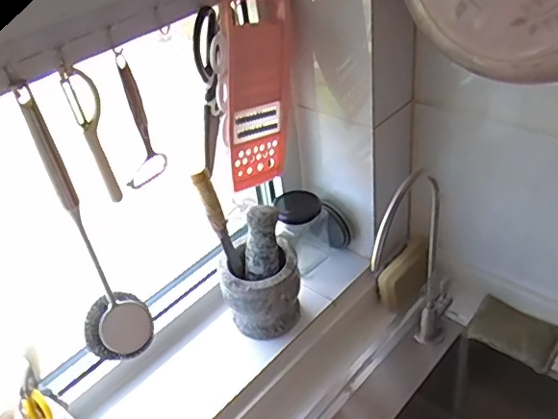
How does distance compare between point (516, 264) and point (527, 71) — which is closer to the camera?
point (527, 71)

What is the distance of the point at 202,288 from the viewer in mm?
701

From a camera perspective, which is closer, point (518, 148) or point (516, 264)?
point (518, 148)

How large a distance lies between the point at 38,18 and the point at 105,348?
35.7 cm

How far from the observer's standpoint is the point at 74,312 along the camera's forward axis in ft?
2.021

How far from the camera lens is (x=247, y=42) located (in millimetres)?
688

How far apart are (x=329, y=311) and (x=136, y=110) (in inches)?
15.49

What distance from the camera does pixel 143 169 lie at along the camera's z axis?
612mm

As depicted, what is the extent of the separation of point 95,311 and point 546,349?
0.596m

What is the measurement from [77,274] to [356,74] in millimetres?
439

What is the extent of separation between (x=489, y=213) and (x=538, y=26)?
379 mm

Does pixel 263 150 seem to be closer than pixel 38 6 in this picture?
No

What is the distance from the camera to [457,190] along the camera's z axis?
0.800 metres

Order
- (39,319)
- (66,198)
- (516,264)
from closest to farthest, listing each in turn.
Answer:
(66,198), (39,319), (516,264)

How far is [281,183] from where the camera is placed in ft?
2.686

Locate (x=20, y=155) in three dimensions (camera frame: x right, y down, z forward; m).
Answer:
(-0.280, -0.059, 0.590)

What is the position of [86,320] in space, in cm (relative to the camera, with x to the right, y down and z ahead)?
(-21.9, 12.6, 61.7)

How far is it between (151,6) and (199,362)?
453 millimetres

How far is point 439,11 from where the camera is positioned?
0.521 m

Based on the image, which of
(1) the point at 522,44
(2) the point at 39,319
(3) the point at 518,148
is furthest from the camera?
(3) the point at 518,148

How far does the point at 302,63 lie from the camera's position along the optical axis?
0.747m

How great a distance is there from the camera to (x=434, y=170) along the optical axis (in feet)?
2.624

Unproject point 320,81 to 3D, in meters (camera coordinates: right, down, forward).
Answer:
(0.062, -0.189, 0.802)
